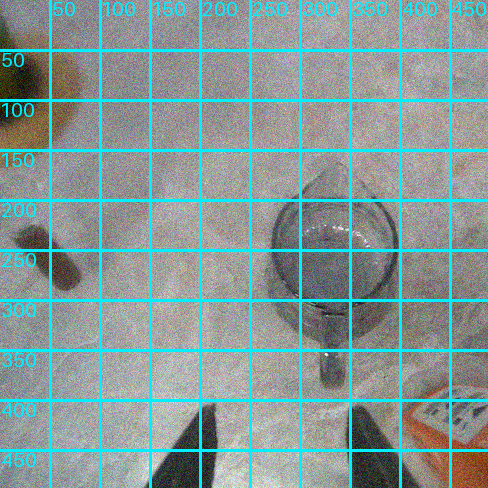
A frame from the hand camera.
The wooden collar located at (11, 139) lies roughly 244 mm from the fingertips.
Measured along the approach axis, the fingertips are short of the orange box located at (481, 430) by 37 mm.
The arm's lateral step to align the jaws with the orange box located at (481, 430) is 105 mm right.
